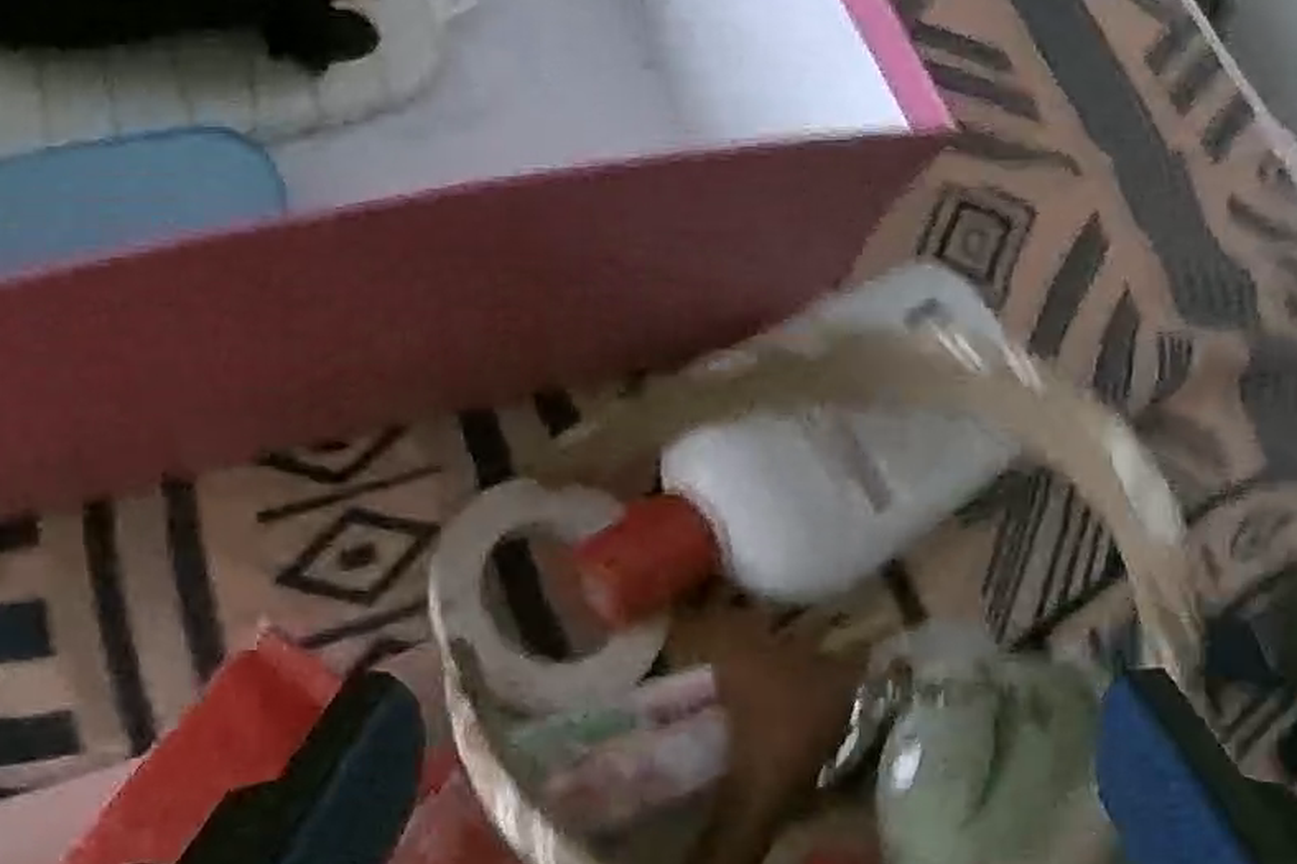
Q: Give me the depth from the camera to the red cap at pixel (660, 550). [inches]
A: Around 9.1 in.
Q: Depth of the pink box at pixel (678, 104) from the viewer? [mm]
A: Around 313 mm.
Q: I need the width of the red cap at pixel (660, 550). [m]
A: Around 0.023 m.
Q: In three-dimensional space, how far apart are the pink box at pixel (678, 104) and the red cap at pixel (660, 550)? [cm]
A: Around 15.4 cm.
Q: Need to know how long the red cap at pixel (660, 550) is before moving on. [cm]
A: Around 3.4 cm.
